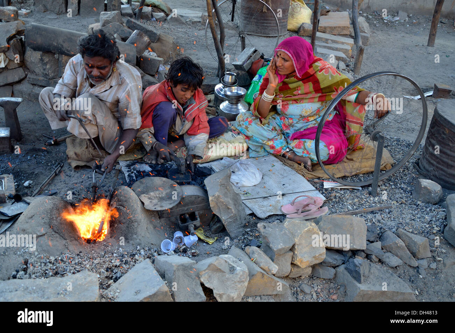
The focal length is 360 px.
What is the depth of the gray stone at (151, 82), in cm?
487.9
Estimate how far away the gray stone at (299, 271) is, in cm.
281.2
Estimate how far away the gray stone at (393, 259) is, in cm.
290.0
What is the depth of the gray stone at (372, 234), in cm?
307.9
